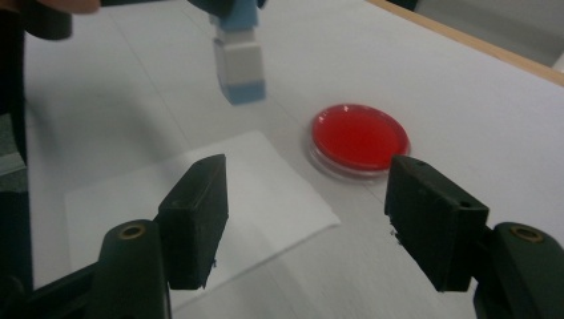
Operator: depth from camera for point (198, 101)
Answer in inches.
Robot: Maybe 10.6 inches.
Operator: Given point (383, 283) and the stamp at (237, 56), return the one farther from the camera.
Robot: Point (383, 283) is deeper.
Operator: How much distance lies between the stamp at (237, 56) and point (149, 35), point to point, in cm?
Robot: Around 31.4 centimeters, point to point.
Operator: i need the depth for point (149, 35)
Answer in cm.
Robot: Estimated at 36.0 centimeters.
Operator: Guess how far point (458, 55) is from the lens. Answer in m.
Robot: Approximately 0.367 meters.
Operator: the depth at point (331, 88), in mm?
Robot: Looks like 298 millimeters.
